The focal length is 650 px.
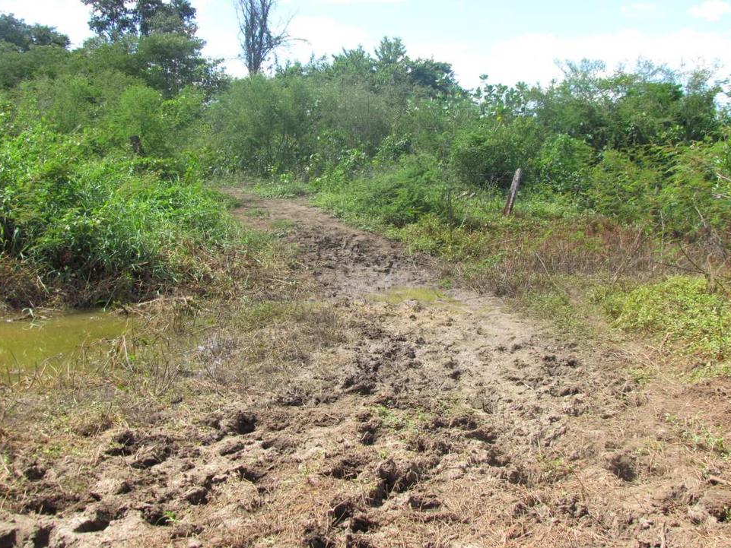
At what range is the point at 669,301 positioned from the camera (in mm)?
6133

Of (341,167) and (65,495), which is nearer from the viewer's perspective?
(65,495)

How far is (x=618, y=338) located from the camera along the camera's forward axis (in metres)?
5.79

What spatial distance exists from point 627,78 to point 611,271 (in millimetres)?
9679

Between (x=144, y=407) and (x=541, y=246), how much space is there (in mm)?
6424

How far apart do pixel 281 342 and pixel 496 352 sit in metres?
1.83

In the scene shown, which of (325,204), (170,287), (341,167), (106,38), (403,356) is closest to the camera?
(403,356)

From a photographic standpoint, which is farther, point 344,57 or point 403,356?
point 344,57

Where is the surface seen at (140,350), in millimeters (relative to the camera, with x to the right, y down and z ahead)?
(-1888, 644, 5454)

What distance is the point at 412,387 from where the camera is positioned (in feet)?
15.4

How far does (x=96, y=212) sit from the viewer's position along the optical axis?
7.42 meters

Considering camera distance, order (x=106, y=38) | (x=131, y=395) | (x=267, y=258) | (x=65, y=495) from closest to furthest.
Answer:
(x=65, y=495) → (x=131, y=395) → (x=267, y=258) → (x=106, y=38)

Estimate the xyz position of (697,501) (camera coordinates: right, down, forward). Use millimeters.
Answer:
(1617, 1109, 3206)

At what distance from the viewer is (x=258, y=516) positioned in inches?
115

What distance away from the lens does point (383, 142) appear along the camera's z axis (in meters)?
17.3

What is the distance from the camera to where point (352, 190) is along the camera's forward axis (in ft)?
43.0

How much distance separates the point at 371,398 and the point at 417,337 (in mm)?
1696

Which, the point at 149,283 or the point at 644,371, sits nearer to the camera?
the point at 644,371

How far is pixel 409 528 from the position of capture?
9.61 ft

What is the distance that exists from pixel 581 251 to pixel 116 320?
597cm

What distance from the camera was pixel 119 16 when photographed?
2874 centimetres

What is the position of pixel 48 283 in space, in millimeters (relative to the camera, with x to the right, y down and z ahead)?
(-3393, 98, 6947)

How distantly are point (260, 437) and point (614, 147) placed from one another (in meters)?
13.7
